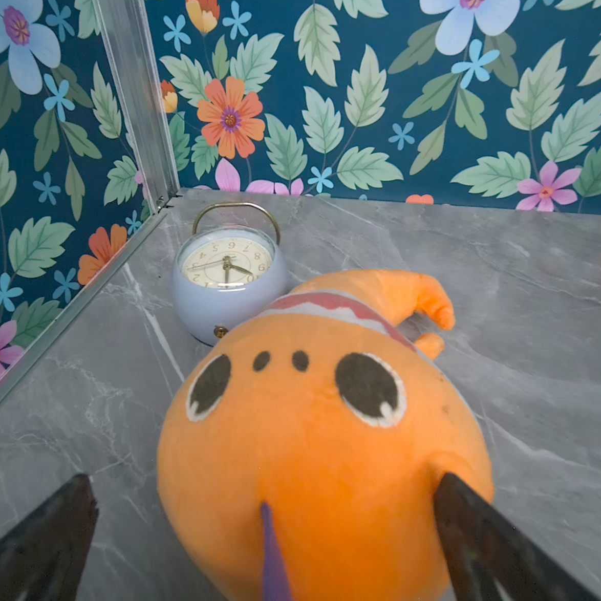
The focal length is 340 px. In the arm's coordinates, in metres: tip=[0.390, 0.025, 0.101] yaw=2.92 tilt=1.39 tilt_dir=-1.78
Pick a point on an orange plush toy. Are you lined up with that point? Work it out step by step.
Orange plush toy: pixel (322, 439)
Where the gripper would land if lowered straight down: (271, 490)
Error right in the image ≈ 0.015 m
Error up in the image ≈ 0.008 m
Image right, in the arm's axes = (cos(yaw), sin(yaw)) = (cos(2.92), sin(2.92)) = (-0.976, 0.220)
Image up, in the arm's axes = (-sin(yaw), cos(yaw)) = (-0.220, -0.976)
Move = error right × image right + error up × image up = 0.015 × (-0.976, 0.220) + 0.008 × (-0.220, -0.976) = (-0.016, -0.005) m
Goal = tip + move = (0.390, 0.025) + (-0.016, -0.005) = (0.374, 0.020) m
Length of the move = √((-0.016)² + (-0.005)²) = 0.017 m
Lined up (within 0.02 m)? 0.017 < 0.02, so yes
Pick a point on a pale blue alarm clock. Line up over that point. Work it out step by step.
Pale blue alarm clock: pixel (229, 284)
Where the gripper would land if lowered straight down: (271, 490)
Error right in the image ≈ -0.030 m
Error up in the image ≈ 0.151 m
Image right, in the arm's axes = (cos(yaw), sin(yaw)) = (cos(2.92), sin(2.92)) = (-0.976, 0.220)
Image up, in the arm's axes = (-sin(yaw), cos(yaw)) = (-0.220, -0.976)
Move = error right × image right + error up × image up = -0.030 × (-0.976, 0.220) + 0.151 × (-0.220, -0.976) = (-0.004, -0.154) m
Goal = tip + move = (0.390, 0.025) + (-0.004, -0.154) = (0.386, -0.129) m
Length of the move = √((-0.004)² + (-0.154)²) = 0.154 m
Lined up already (within 0.02 m)? 0.154 ≥ 0.02, so no
